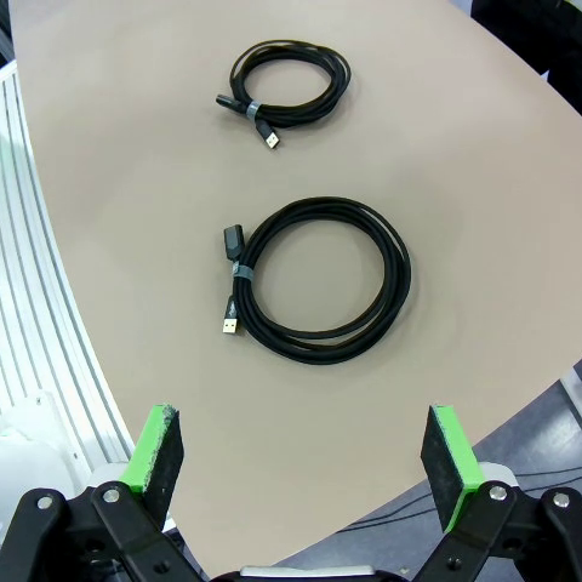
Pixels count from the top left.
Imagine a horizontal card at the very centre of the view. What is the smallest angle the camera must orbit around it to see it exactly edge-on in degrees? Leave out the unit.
71
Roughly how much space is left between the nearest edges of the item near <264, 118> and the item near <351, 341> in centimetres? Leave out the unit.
7.6
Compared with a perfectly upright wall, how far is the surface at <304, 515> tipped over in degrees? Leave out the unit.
90
